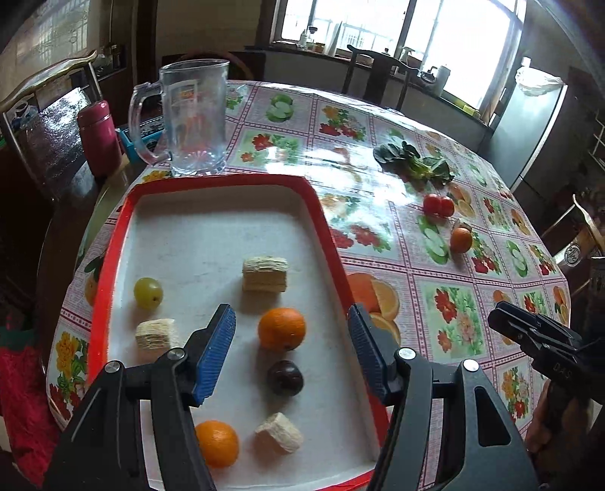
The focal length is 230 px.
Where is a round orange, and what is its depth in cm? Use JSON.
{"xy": [281, 329], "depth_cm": 15.0}
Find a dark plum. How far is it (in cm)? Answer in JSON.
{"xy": [285, 378], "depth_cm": 13.7}
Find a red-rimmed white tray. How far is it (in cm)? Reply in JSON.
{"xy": [222, 185], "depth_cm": 24.9}
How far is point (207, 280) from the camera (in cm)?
19.6
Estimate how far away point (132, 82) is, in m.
0.940
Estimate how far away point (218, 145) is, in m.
0.271
